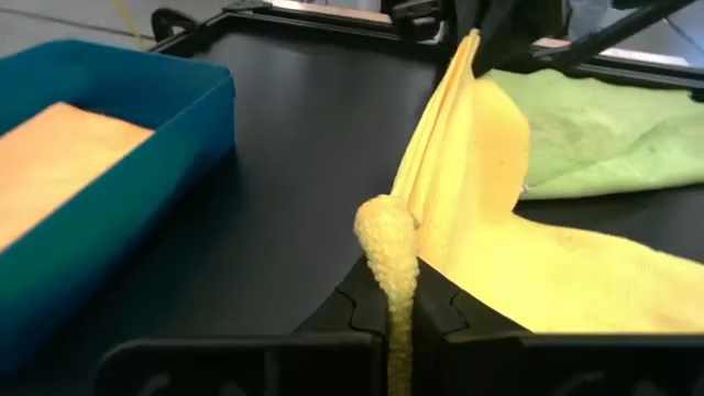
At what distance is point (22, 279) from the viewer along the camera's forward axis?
175 mm

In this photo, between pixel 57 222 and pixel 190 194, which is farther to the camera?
pixel 190 194

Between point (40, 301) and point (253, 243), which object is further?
point (253, 243)

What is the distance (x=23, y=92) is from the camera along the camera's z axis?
1.006 feet

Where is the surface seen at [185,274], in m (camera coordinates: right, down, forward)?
(-0.110, 0.048, 0.231)

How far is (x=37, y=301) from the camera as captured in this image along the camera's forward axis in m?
0.19

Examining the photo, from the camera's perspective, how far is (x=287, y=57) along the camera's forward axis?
17.72 inches

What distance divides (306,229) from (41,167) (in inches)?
8.34

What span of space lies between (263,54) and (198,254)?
31.0cm

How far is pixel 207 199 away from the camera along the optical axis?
0.28 meters

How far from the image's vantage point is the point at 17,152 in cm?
28.1

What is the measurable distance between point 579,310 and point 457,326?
0.21 metres

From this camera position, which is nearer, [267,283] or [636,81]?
[267,283]

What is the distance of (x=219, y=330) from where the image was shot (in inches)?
8.15

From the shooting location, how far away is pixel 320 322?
62 mm

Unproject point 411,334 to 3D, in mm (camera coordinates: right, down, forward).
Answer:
(13, 29, 78)

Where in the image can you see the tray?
[133,175]

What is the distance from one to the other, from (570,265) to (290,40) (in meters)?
0.43
